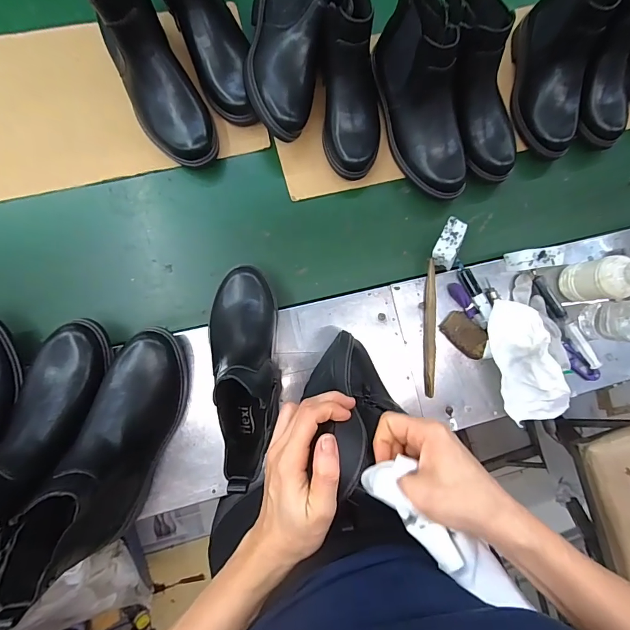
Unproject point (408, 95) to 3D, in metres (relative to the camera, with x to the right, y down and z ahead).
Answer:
(0.139, -0.323, 0.539)

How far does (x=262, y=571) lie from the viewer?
1.019 feet

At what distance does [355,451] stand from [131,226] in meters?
0.476

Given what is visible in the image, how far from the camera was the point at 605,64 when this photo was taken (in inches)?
21.96

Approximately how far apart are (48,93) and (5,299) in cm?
31.0

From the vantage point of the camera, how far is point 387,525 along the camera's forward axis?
0.338 m

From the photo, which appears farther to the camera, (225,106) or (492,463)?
(492,463)

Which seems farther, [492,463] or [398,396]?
[492,463]

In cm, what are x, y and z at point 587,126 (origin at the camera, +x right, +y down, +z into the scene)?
(44.8, -31.1, 58.5)

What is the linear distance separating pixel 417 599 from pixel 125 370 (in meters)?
0.398

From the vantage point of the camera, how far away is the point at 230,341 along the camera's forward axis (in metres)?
0.492

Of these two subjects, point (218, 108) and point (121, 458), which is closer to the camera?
point (121, 458)

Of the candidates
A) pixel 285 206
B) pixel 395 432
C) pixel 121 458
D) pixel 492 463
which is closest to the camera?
pixel 395 432

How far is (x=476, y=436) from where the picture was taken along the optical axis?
1367mm

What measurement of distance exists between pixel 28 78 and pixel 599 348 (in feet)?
3.146

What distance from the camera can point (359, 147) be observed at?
22.46 inches

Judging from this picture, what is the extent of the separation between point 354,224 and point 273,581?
46.0cm

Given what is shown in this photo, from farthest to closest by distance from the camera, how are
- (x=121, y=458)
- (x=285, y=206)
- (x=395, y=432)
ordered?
(x=285, y=206) > (x=121, y=458) > (x=395, y=432)

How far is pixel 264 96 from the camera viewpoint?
1.752 feet

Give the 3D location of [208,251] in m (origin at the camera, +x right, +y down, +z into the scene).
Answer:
(-0.159, -0.098, 0.592)

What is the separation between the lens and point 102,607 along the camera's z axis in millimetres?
916

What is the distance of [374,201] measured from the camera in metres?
0.604

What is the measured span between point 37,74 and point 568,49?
790 mm
